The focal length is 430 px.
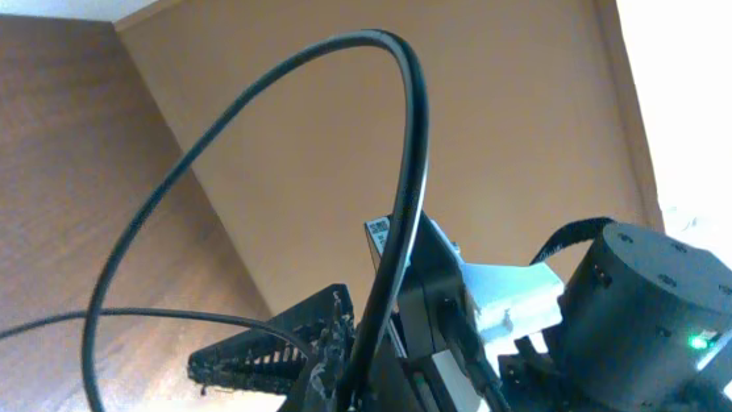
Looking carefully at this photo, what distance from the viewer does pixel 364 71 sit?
2.509 feet

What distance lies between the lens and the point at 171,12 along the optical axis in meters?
0.752

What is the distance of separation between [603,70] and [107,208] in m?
0.823

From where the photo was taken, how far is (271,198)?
85.7cm

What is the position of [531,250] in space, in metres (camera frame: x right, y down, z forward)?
(0.326, 0.088, 0.849)

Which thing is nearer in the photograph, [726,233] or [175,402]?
[175,402]

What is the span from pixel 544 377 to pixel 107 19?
33.50 inches

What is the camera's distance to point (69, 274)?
1.618ft

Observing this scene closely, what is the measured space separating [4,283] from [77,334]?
95mm

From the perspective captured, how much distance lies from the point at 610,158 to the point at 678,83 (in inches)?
61.93

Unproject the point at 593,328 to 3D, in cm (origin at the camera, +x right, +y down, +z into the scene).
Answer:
(9.2, 5.0, 17.5)

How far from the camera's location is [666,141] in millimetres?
2023

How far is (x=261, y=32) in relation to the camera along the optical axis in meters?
0.754

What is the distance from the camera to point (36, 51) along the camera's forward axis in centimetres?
55.8

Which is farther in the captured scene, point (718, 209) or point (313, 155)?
point (718, 209)

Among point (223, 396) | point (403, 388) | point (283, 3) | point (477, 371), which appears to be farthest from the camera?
point (283, 3)

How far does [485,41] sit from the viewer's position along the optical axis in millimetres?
734

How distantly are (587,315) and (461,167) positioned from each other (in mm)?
648

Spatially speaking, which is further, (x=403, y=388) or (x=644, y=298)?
(x=644, y=298)

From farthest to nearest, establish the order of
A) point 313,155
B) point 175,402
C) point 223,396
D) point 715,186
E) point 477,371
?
1. point 715,186
2. point 313,155
3. point 223,396
4. point 175,402
5. point 477,371

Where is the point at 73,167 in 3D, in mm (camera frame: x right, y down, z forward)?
(-386, -50, 553)

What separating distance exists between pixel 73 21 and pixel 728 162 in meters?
2.584

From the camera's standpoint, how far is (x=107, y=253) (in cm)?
56.2
